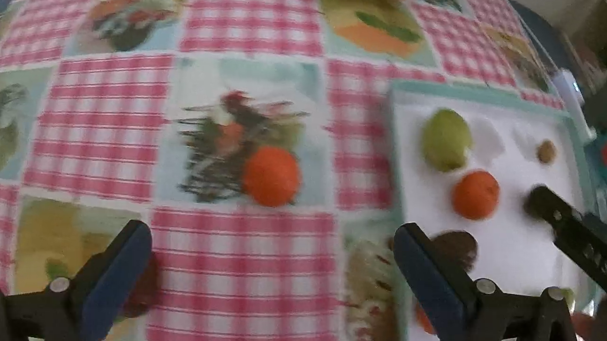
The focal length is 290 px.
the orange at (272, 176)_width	0.034 m.
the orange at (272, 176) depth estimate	0.162 m.
